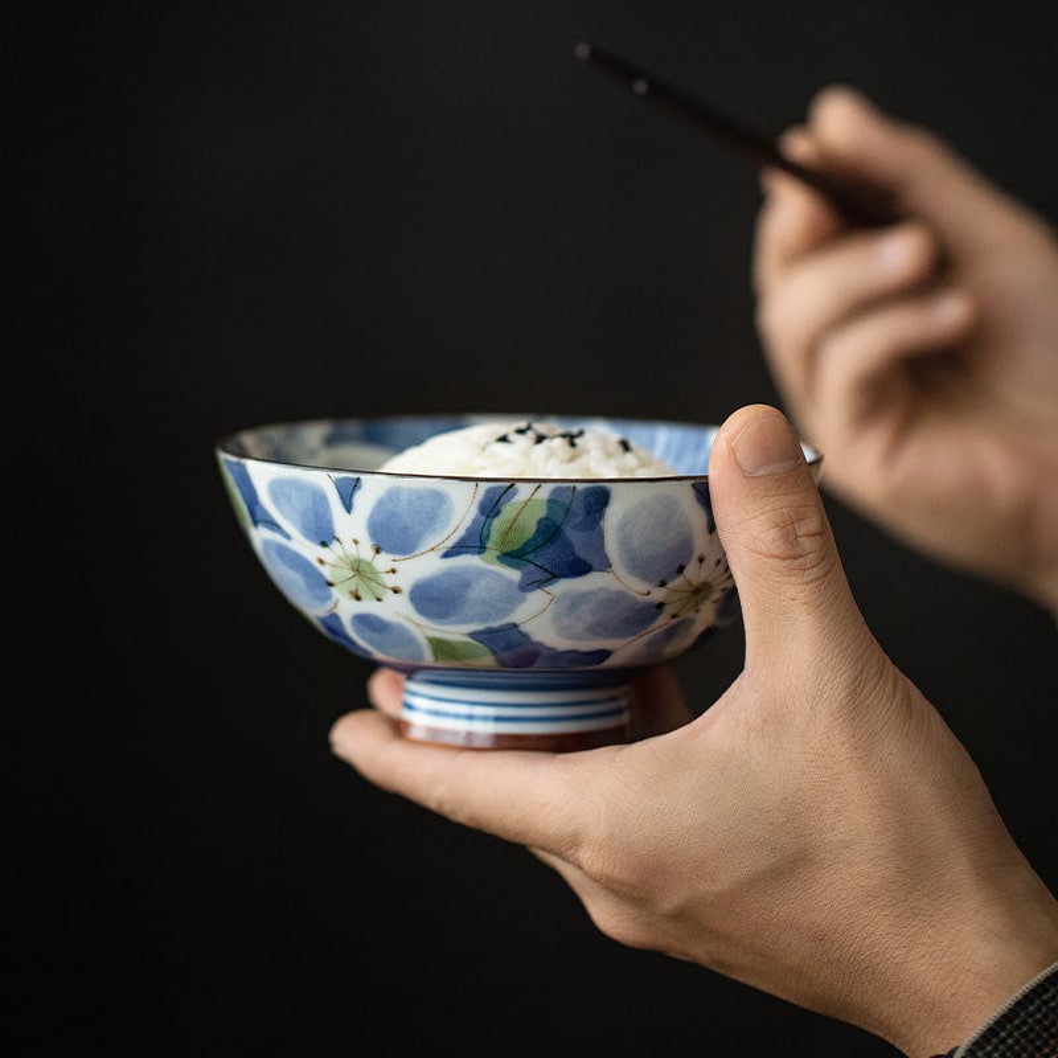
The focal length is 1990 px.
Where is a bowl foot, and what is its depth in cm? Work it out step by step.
Location: (513, 710)
Edges: (402, 708), (627, 713)
Span in pixels = sqrt((627 - 402)^2 + (713 - 708)^2) = 225 px
True span: about 4.4 cm
Distance = focal length * true span / span in pixels = 1990 * 4.4 / 225 = 38.9 cm
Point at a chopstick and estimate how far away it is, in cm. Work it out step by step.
Location: (743, 139)
Edges: (577, 46), (892, 221)
Span in pixels = sqrt((892 - 577)^2 + (221 - 46)^2) = 360 px
True span: about 8.6 cm
Distance = focal length * true span / span in pixels = 1990 * 8.6 / 360 = 47.5 cm
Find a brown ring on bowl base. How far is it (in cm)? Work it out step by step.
Location: (513, 741)
Edges: (397, 728), (624, 741)
Span in pixels = sqrt((624 - 397)^2 + (741 - 728)^2) = 227 px
True span: about 4.5 cm
Distance = focal length * true span / span in pixels = 1990 * 4.5 / 227 = 39.4 cm
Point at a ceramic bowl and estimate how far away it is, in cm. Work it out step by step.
Location: (486, 573)
Edges: (237, 515), (729, 620)
Span in pixels = sqrt((729 - 237)^2 + (620 - 515)^2) = 503 px
True span: about 9.2 cm
Distance = focal length * true span / span in pixels = 1990 * 9.2 / 503 = 36.4 cm
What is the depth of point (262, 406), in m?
0.618
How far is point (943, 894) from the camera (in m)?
0.351
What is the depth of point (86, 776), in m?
0.600
